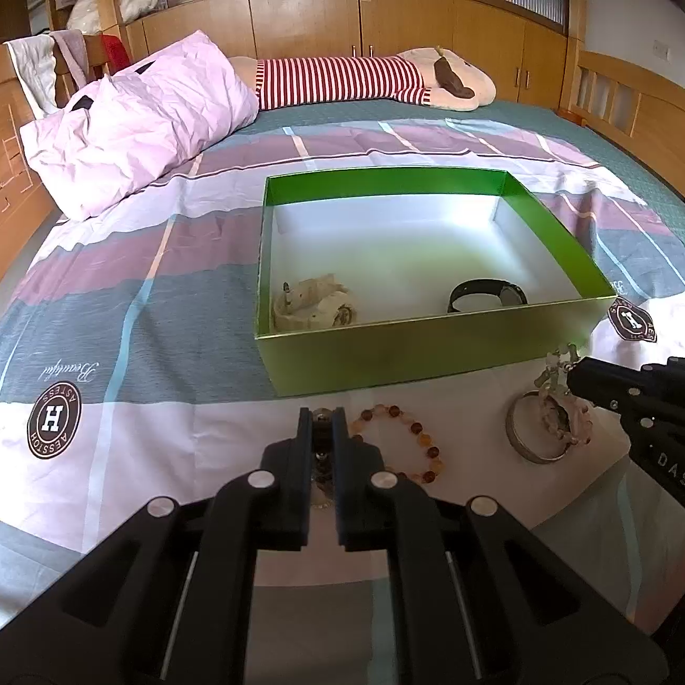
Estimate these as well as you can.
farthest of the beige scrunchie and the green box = green box
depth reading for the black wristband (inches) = 9.7
